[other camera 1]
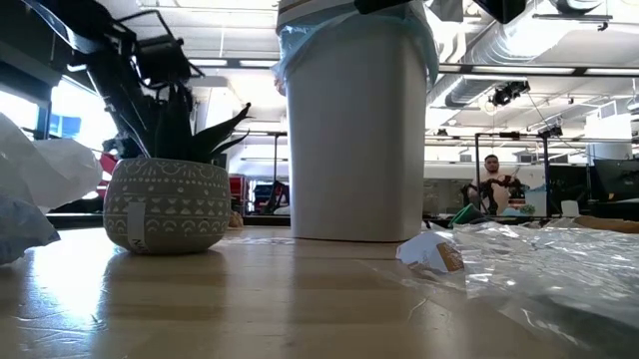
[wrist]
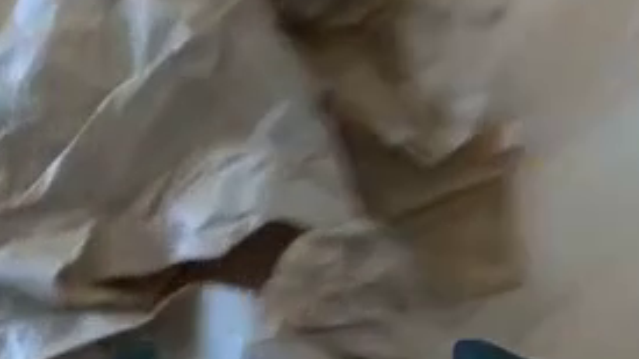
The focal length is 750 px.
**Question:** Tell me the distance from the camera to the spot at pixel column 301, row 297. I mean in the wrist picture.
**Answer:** 5.3 inches

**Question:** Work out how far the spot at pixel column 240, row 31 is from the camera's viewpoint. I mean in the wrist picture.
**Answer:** 5.9 inches

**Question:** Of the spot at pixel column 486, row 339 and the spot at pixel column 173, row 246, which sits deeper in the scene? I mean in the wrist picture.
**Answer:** The spot at pixel column 486, row 339

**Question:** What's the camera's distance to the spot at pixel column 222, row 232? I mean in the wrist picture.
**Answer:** 5.3 inches

